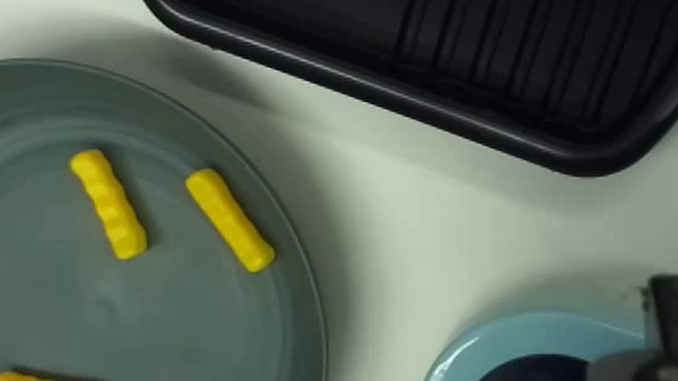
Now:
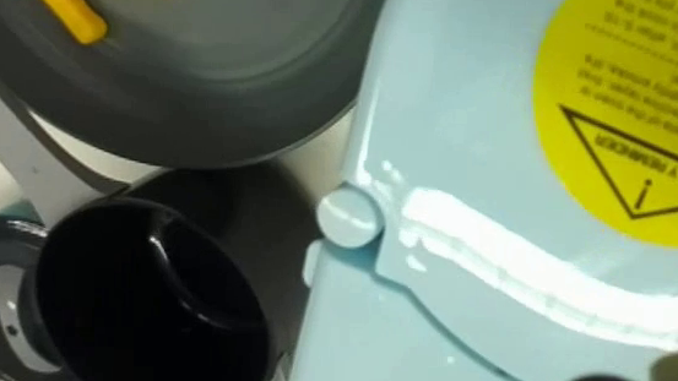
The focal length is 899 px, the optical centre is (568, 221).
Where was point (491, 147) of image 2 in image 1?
out of view
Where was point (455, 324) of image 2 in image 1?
out of view
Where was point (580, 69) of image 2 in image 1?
out of view
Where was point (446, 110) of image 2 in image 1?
out of view
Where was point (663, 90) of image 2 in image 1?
out of view
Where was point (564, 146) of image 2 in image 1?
out of view
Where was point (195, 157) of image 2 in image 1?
out of view
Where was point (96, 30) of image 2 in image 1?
out of view
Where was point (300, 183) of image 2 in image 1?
out of view
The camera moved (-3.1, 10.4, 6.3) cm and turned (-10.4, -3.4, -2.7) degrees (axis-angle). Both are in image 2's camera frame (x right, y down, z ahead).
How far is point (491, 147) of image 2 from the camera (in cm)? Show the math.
In image 1: out of view, so can't triangulate
Estimated depth ~ 19.6 cm
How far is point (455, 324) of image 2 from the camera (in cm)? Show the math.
In image 1: out of view, so can't triangulate
Estimated depth ~ 21.5 cm
